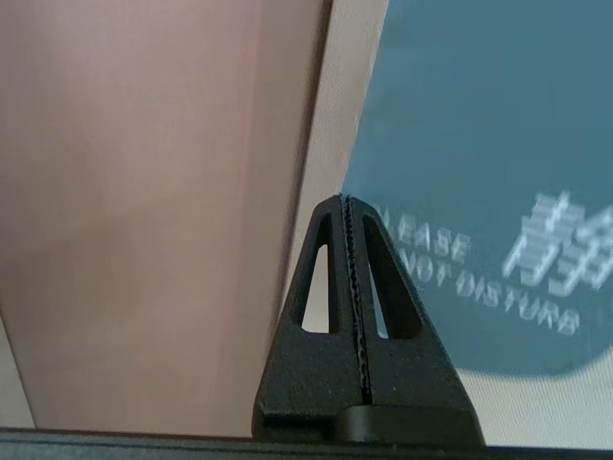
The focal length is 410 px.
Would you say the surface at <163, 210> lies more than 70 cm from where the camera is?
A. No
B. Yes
A.
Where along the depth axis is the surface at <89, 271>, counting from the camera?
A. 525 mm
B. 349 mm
B.
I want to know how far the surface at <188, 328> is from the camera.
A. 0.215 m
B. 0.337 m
B.
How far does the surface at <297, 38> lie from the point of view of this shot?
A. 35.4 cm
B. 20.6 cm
B.
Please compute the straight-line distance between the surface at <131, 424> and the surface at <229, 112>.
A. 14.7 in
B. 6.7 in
A.
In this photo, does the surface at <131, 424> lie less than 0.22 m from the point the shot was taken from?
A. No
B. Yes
A.
